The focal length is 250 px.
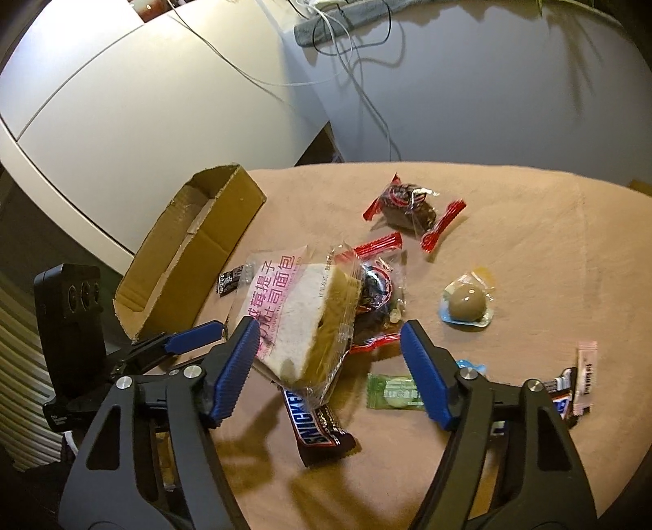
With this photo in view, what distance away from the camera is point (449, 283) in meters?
0.172

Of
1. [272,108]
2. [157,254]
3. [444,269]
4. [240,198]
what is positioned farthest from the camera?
[272,108]

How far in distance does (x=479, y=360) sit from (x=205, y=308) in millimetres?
284

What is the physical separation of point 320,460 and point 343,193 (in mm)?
254

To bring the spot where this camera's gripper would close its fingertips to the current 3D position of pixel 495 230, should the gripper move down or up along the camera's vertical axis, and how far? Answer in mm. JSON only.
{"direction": "up", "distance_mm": 59}

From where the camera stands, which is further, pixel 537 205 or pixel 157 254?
pixel 157 254

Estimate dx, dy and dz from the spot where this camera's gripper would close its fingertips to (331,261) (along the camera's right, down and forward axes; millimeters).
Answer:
(2, -34, 27)

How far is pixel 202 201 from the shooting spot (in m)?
0.410

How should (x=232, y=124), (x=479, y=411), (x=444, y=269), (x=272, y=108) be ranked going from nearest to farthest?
1. (x=479, y=411)
2. (x=444, y=269)
3. (x=232, y=124)
4. (x=272, y=108)

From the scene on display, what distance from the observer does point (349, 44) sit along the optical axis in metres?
0.447

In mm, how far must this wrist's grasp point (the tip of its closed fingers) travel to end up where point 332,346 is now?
19

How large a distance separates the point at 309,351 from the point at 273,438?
0.099m

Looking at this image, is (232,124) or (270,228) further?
(232,124)

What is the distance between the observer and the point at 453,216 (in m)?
0.185

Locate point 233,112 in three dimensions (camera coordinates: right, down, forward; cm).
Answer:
(-19.9, -31.1, 44.6)

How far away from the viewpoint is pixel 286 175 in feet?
1.152

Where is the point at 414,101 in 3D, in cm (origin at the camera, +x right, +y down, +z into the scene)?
(22.3, -39.9, 52.3)

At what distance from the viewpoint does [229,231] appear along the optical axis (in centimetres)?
29.6

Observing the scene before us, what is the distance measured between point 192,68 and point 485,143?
707 mm

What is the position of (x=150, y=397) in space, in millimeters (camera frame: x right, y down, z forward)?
(-60, 47, 60)

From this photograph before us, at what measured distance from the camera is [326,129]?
2.386 ft

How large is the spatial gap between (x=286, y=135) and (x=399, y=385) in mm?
610

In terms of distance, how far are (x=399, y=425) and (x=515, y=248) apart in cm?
15.7

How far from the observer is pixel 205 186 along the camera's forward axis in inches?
15.58

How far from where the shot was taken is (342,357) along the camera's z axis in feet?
0.469

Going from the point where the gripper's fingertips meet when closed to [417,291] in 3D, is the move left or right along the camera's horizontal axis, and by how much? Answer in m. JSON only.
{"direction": "right", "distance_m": 0.067}
